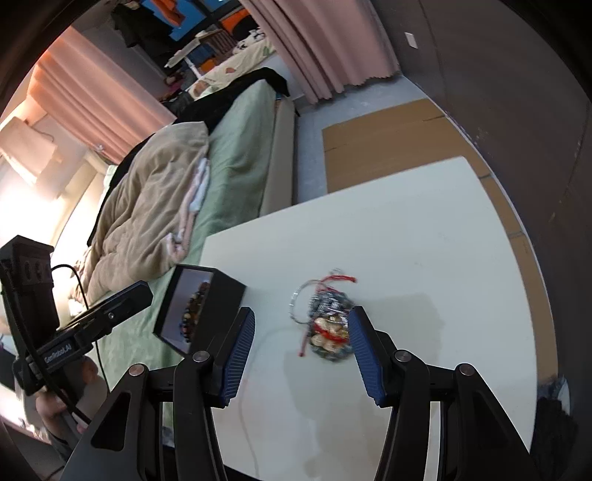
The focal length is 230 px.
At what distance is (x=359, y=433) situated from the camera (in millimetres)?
153

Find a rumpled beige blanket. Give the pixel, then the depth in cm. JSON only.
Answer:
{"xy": [148, 207], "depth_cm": 53.0}

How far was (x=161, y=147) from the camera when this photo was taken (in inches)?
22.66

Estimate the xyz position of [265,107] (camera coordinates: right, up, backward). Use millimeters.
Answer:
(-153, 665, -868)

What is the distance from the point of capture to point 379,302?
207 mm

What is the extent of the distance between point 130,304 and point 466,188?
342 mm

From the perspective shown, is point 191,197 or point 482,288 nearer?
point 482,288

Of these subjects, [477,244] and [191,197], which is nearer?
[477,244]

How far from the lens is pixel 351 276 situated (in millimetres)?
234

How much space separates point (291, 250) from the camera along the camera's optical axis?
0.293m

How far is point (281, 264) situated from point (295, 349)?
0.110m

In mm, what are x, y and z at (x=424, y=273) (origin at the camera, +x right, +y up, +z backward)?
(119, -18, -194)

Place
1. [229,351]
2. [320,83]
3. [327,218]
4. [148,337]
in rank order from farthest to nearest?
[320,83], [148,337], [327,218], [229,351]

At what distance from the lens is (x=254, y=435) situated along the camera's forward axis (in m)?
0.194

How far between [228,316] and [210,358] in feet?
0.692

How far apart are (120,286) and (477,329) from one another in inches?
28.86

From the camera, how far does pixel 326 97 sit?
4.217 ft

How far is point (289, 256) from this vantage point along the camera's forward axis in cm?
29.0
